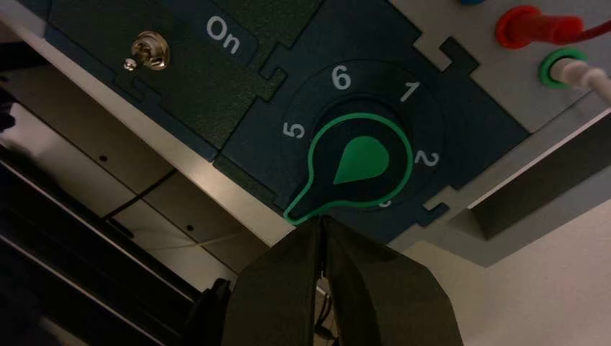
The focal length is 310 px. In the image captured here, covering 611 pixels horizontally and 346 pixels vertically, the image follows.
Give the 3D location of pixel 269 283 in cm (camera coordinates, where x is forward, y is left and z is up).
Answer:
(7.6, 0.9, -2.8)

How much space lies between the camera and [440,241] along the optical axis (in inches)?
6.16

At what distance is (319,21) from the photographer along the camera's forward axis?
0.396 ft

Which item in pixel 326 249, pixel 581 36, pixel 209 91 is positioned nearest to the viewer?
pixel 581 36

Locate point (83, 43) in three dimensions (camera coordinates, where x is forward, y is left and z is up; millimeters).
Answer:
(145, 105, 61)

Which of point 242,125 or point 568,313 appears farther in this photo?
point 568,313

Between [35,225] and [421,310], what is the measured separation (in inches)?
13.54

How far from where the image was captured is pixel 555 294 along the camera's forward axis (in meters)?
0.27

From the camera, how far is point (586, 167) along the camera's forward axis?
132 millimetres

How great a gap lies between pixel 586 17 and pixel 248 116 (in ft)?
0.43

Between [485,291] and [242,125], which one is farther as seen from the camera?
[485,291]

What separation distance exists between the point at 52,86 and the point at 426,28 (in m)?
0.48

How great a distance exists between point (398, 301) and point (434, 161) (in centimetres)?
8.4

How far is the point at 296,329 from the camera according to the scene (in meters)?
0.07

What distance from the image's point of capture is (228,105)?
145mm

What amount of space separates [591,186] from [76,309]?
0.36 metres

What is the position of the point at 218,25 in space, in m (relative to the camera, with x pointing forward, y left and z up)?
(0.129, 0.036, 0.062)

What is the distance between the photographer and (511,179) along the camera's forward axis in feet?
0.53

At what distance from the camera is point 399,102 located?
0.424 feet

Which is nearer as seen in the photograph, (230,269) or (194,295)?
(194,295)

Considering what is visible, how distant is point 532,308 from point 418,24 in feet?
0.96

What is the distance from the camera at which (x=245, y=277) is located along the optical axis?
0.259 feet

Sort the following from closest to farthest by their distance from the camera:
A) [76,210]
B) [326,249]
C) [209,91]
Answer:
[326,249] < [209,91] < [76,210]
